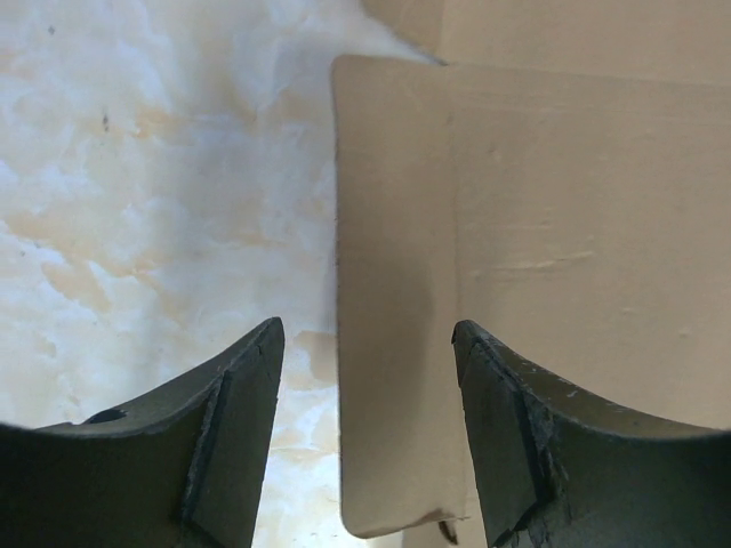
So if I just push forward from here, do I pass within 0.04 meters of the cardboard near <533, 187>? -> nope
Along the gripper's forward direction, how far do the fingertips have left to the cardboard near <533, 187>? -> around 8.3 centimeters
